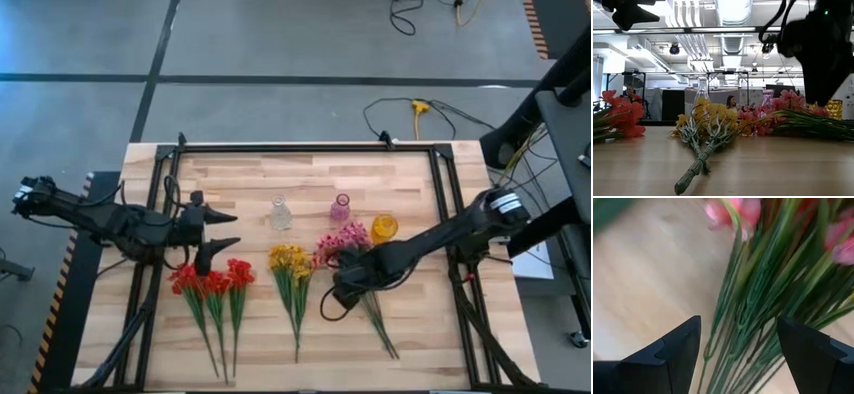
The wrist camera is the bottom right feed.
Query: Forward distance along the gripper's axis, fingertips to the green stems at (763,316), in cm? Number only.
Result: 3.3
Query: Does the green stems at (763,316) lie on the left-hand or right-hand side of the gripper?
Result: right
